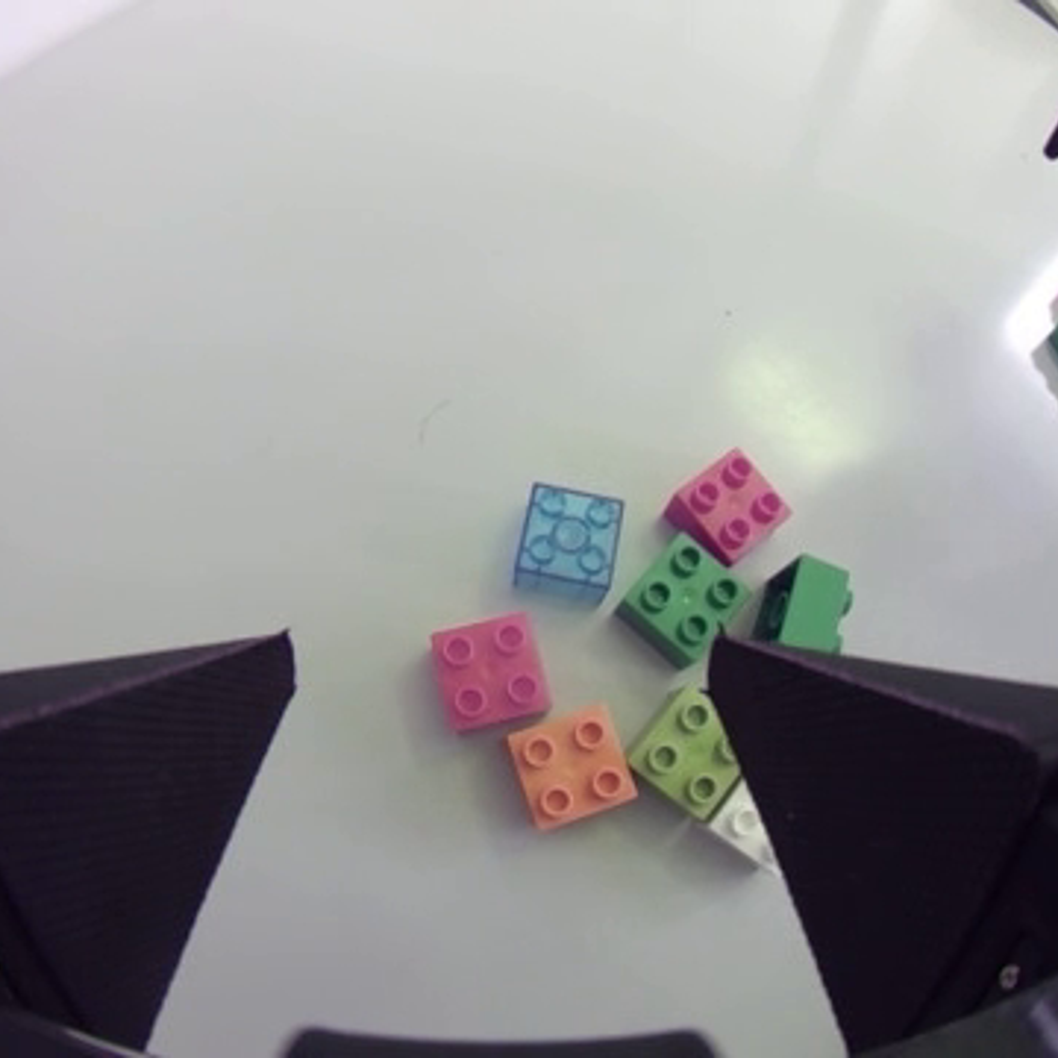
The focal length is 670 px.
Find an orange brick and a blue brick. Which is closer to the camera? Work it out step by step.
Orange brick: pixel (568, 753), depth ≈ 18.4 cm
Blue brick: pixel (562, 562), depth ≈ 21.0 cm
Compare the depths: 18.4 < 21.0
Closer: orange brick
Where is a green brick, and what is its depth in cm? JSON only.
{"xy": [686, 598], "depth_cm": 20.4}
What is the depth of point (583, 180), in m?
0.306
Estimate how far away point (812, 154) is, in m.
0.323
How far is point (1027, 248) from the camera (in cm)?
30.3
